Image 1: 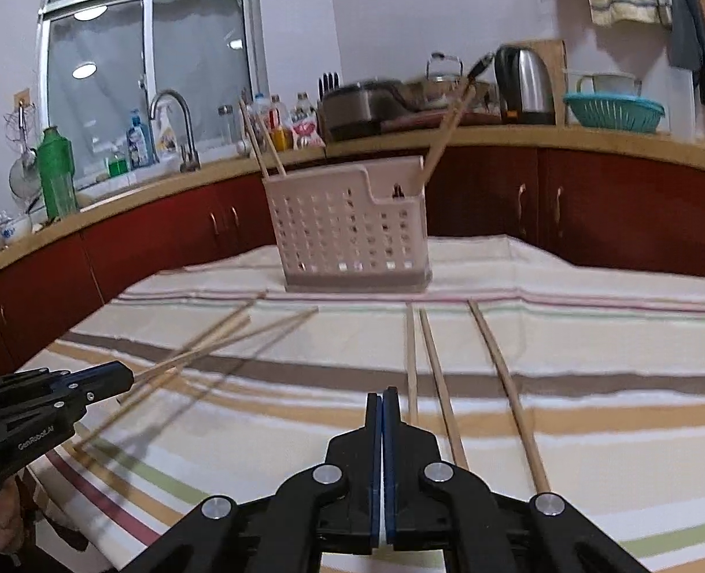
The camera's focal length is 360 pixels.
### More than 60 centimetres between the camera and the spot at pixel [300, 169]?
Yes.

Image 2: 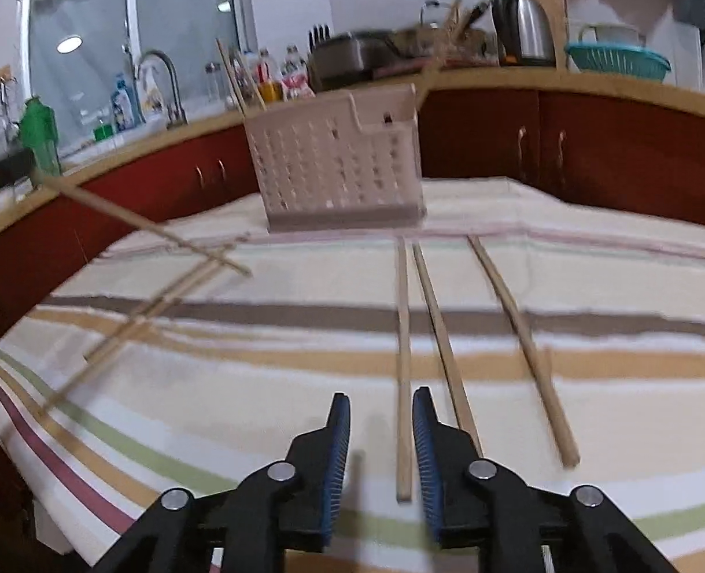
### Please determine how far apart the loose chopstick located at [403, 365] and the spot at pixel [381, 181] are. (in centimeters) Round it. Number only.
22

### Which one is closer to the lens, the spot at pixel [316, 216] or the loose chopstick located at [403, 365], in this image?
loose chopstick located at [403, 365]

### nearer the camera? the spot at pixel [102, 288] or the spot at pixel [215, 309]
spot at pixel [215, 309]

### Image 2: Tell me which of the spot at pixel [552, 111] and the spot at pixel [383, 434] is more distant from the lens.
spot at pixel [552, 111]

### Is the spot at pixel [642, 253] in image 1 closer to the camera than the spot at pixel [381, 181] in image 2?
No.

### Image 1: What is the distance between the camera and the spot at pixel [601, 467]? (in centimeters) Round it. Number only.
14

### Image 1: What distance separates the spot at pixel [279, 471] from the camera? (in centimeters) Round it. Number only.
19

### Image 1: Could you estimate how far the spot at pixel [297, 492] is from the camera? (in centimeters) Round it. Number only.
7

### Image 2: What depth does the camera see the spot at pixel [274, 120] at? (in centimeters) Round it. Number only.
34

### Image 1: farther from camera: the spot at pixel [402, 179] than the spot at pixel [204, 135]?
No.

